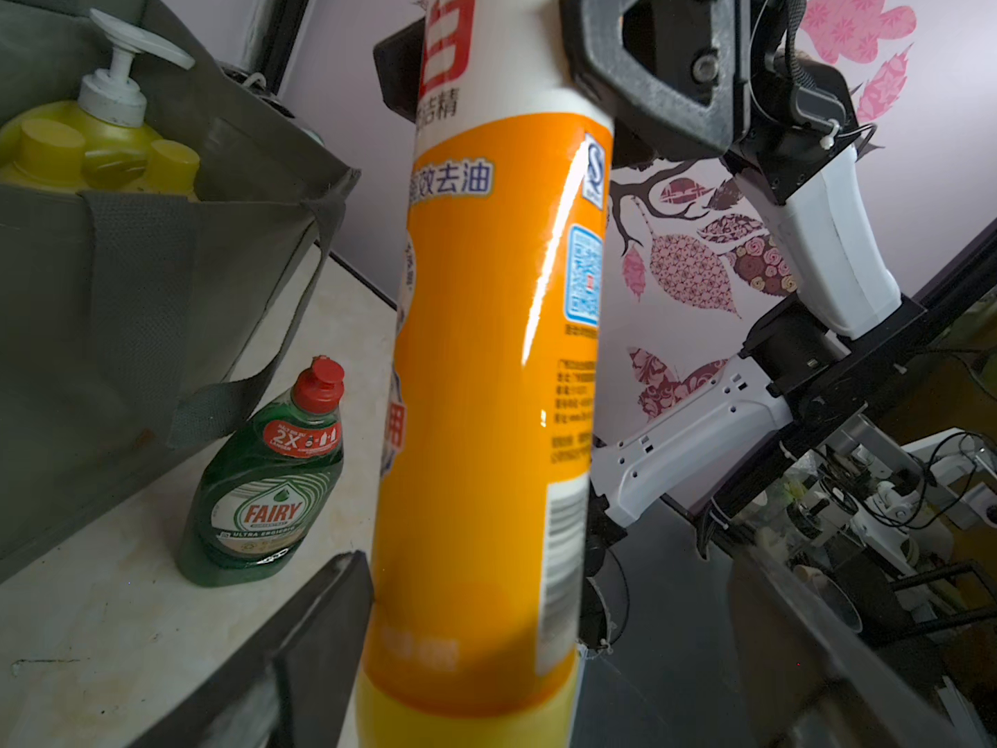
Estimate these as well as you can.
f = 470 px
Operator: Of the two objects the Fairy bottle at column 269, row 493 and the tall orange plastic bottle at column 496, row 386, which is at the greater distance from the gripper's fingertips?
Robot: Fairy bottle
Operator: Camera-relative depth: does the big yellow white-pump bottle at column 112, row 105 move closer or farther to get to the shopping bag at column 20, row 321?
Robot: closer
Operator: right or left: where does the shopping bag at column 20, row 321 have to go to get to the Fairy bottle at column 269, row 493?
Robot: right
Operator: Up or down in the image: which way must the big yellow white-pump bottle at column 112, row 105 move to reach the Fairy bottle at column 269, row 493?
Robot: down
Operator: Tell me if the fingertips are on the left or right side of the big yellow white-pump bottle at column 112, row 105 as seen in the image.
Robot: right
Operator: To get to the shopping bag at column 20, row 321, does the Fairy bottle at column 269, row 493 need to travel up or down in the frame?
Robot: up
